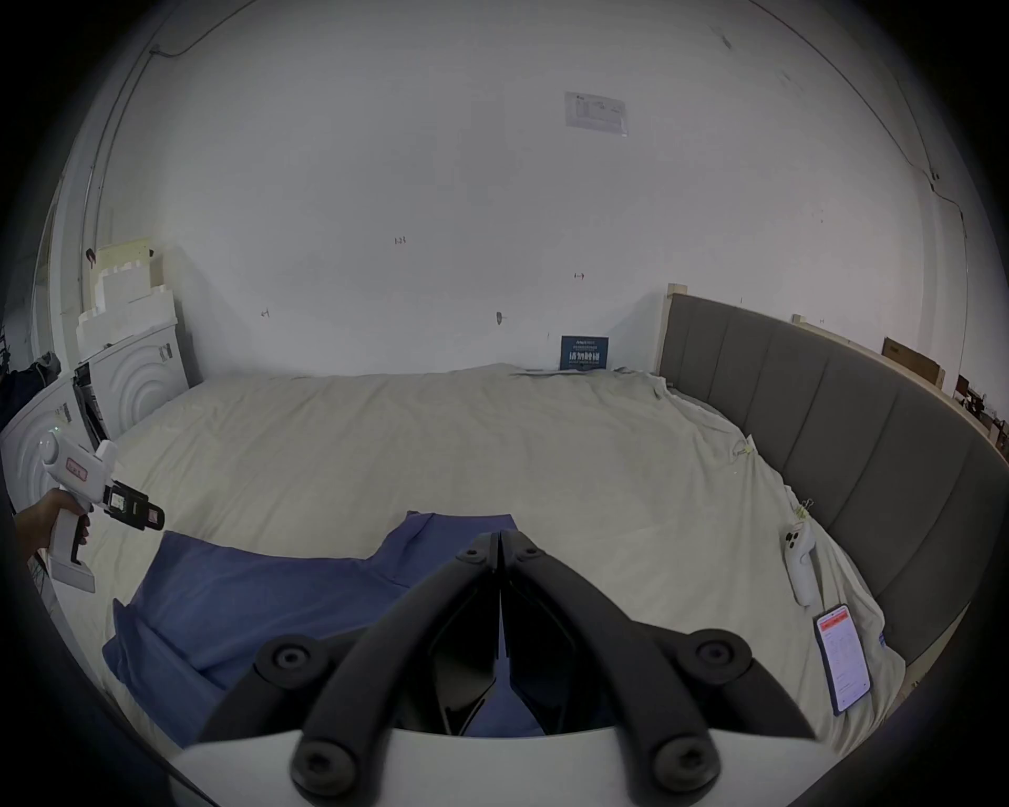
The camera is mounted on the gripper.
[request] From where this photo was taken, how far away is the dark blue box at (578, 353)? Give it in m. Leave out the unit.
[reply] 1.055
